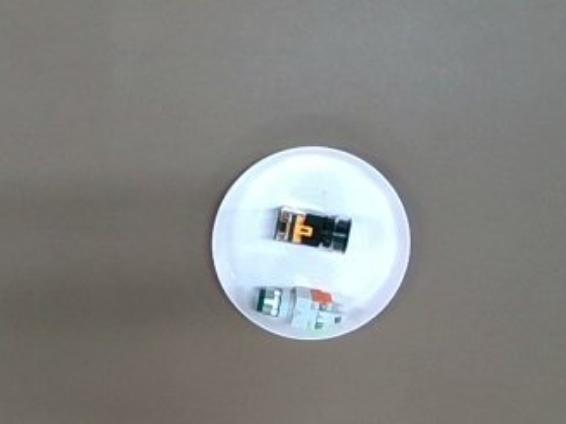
**Question:** How far is the spot at pixel column 359, row 300 located from the spot at pixel column 559, row 150? I need it in inches.
**Answer:** Approximately 9.2 inches.

**Question:** Please give distance of the spot at pixel column 123, row 209 from the spot at pixel column 4, row 419. I need it in inches.
**Answer:** Approximately 10.0 inches.

**Question:** Tell me how far into the scene the spot at pixel column 559, row 150 sits, measured from the camera. I need it in inches.
**Answer:** Approximately 25.2 inches.

**Question:** What distance is there between the spot at pixel column 363, row 268 and the spot at pixel column 409, row 355? I need it in inches.
**Answer:** Approximately 4.0 inches.

**Question:** Give me the range from the camera to the spot at pixel column 409, row 355. I need it in inches.
**Answer:** Approximately 26.3 inches.

**Question:** depth of the spot at pixel column 359, row 300
I need it in inches.
**Answer:** Approximately 25.6 inches.

**Question:** How far does the spot at pixel column 163, row 230 lie from the point of view of this shot? I need it in inches.
**Answer:** Approximately 25.2 inches.

